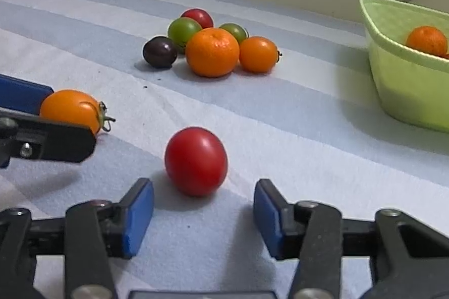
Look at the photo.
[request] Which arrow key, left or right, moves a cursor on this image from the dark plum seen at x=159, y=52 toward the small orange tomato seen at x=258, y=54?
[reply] Right
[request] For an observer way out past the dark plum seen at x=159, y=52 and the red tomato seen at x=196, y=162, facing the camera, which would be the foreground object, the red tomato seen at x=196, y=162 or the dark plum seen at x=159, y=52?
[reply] The dark plum
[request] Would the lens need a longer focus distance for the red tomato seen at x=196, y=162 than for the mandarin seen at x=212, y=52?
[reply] No
